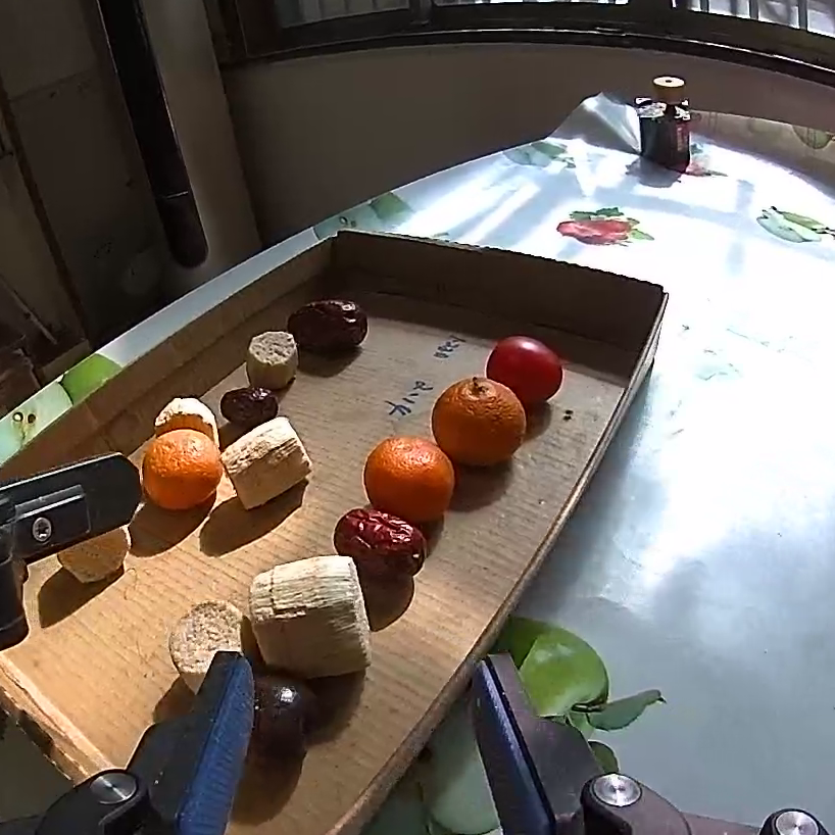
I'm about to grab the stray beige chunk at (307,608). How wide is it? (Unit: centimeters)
Just about 3.1 cm.
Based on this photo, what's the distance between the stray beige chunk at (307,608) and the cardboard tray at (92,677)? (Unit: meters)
It's about 0.090 m.
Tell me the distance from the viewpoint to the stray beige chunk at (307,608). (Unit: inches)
6.6 in or so.
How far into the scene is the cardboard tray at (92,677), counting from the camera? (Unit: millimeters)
Roughly 197 mm from the viewpoint.
